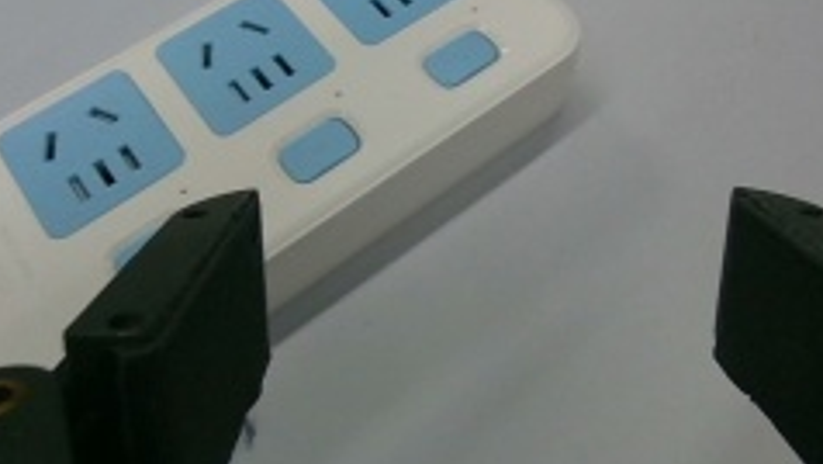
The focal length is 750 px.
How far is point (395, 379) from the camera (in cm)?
17.8
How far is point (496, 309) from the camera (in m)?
0.186
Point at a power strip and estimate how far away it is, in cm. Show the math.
Pixel: (337, 91)
Opposite edges: (158, 31), (301, 288)
Size in the image = √((301 - 158)² + (288 - 31)²) = 294 px
Actual size ≈ 7.5 cm
Distance from the camera = focal length × actual size / size in the image = 750 × 7.5 / 294 = 19.1 cm
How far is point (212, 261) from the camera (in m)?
0.083
